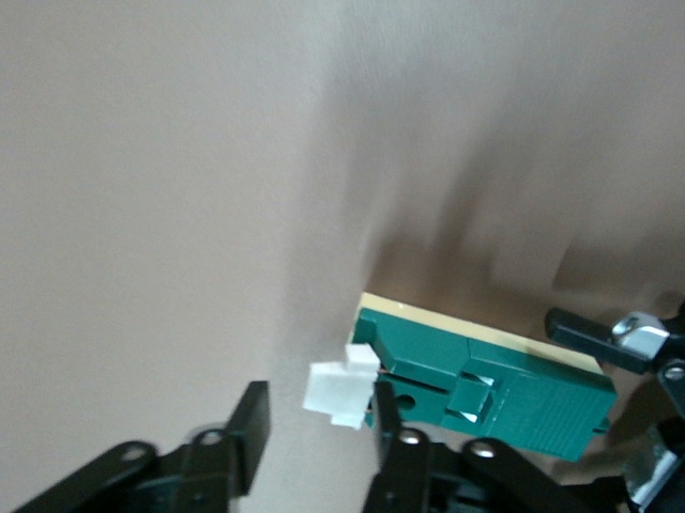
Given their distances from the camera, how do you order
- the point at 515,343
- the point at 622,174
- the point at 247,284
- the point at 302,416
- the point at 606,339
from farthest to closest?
the point at 302,416
the point at 247,284
the point at 515,343
the point at 622,174
the point at 606,339

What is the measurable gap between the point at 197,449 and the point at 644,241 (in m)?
0.20

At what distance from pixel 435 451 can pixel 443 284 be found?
3.82 inches

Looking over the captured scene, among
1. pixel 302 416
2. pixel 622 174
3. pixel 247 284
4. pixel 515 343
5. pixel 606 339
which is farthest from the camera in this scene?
pixel 302 416

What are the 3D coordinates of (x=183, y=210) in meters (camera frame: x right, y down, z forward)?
(-0.083, -0.025, 0.211)

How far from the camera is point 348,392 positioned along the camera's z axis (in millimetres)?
159

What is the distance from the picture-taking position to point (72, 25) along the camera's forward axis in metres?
0.19

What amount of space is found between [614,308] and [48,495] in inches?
8.72

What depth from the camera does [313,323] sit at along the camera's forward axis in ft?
0.73

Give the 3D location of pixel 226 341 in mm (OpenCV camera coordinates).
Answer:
(-67, 47, 235)

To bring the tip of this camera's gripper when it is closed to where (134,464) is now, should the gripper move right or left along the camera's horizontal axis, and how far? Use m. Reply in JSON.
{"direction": "left", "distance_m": 0.043}

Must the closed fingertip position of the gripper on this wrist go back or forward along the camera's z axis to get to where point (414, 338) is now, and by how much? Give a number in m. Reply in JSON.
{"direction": "forward", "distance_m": 0.020}

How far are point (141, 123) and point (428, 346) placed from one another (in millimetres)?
171

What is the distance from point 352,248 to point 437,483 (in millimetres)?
119

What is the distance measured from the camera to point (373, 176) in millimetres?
191

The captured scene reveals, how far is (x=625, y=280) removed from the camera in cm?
18.9

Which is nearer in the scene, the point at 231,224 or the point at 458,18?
the point at 458,18

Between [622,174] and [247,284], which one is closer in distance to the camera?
[622,174]

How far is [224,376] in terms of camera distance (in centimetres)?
24.4

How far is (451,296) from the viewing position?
0.671 feet

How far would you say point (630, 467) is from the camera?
0.18 m

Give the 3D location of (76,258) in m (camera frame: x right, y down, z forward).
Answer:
(-0.152, 0.000, 0.232)

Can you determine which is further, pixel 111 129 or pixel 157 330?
pixel 157 330

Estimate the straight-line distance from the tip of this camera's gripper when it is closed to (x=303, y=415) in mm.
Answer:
88

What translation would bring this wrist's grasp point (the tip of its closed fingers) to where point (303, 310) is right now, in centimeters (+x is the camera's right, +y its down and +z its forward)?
(-1.1, -3.2, 5.6)

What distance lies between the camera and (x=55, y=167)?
215mm

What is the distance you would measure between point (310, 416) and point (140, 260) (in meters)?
0.13
